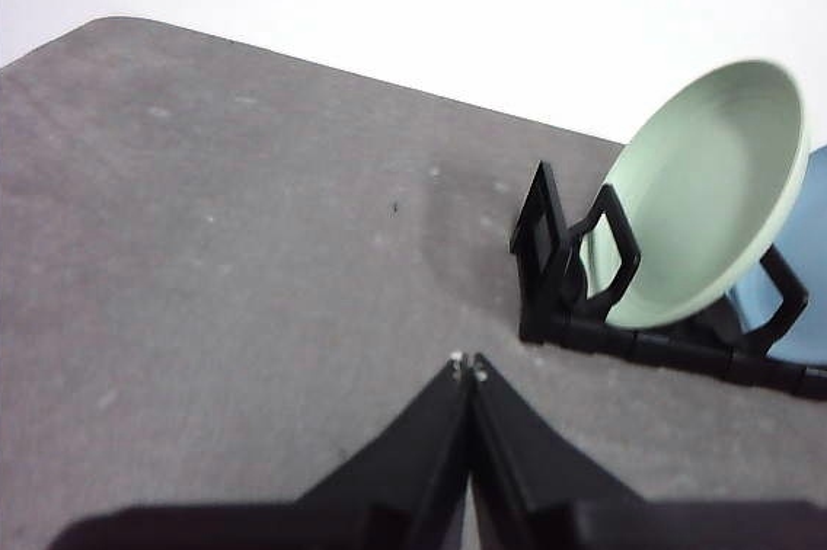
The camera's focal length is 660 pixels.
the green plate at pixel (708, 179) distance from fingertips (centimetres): 38.2
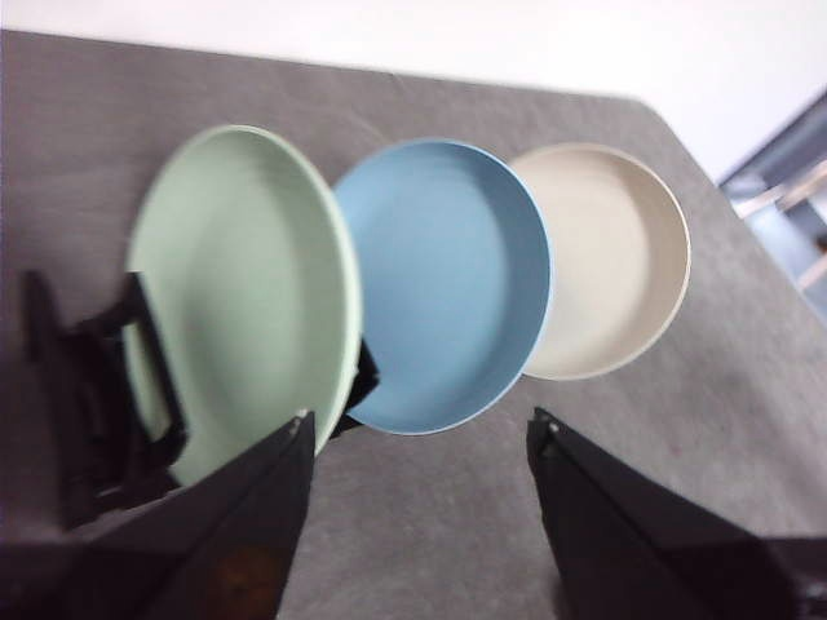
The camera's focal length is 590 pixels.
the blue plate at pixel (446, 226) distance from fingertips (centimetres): 28.8
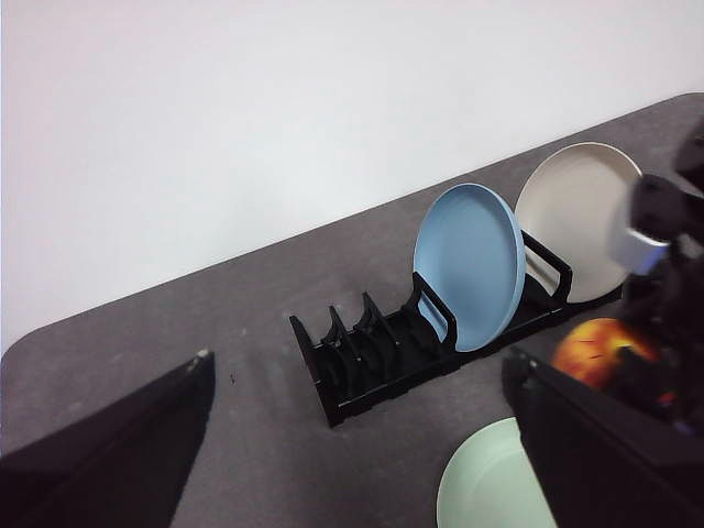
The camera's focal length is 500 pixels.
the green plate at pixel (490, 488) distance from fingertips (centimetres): 42.0
